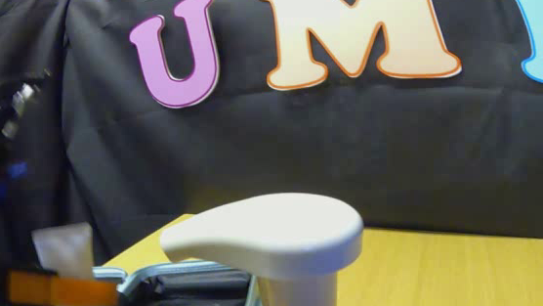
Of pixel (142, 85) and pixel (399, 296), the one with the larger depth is pixel (142, 85).
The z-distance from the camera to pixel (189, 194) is 795 mm.
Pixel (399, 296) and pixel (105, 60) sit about 973 mm from each other.
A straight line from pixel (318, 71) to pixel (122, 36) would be 564 mm long.
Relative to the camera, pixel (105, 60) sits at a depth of 791 mm.
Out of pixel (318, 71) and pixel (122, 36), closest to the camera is pixel (318, 71).
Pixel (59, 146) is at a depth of 928 mm.
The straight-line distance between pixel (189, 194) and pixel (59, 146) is 587 mm.
